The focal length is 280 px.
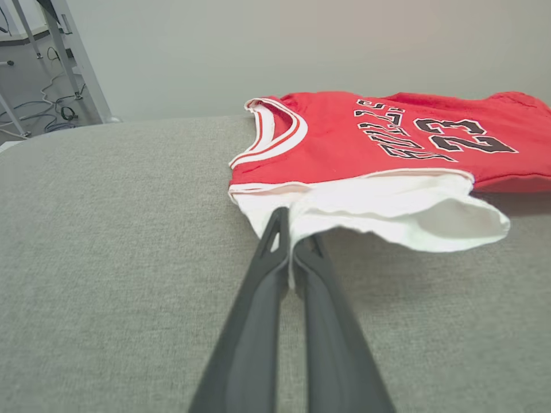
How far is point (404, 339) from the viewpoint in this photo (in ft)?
0.529

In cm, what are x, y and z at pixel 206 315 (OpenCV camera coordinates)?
(-4.2, 6.7, 17.4)

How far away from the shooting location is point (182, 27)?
0.512 m

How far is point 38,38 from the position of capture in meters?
2.176

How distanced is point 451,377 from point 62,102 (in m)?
1.775

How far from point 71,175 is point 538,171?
431 millimetres

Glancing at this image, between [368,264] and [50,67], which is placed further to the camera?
[50,67]

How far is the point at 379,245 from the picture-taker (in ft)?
0.673

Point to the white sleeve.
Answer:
(372, 213)

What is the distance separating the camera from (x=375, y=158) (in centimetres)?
26.1

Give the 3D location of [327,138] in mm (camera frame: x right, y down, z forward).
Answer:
(55, -73, 294)

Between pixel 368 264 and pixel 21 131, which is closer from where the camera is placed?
pixel 368 264

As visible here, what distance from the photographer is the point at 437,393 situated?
144 mm

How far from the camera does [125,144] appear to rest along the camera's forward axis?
32.7 cm

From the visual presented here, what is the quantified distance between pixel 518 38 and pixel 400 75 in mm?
231

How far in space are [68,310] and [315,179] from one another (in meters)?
0.197

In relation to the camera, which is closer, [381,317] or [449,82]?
[381,317]

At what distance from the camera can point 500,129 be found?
315mm
